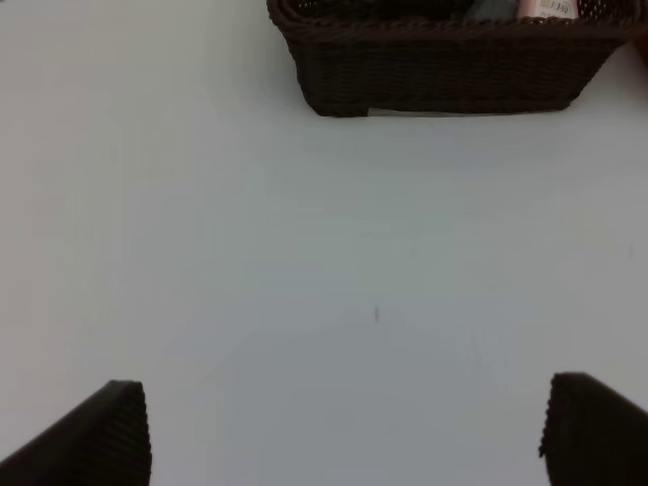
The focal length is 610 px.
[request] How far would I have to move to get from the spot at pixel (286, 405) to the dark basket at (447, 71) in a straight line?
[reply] About 28.7 centimeters.
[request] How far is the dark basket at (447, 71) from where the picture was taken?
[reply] About 48.6 centimeters.
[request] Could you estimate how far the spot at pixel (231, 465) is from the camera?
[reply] About 34.3 centimeters.
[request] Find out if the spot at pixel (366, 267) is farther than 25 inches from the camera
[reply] No.
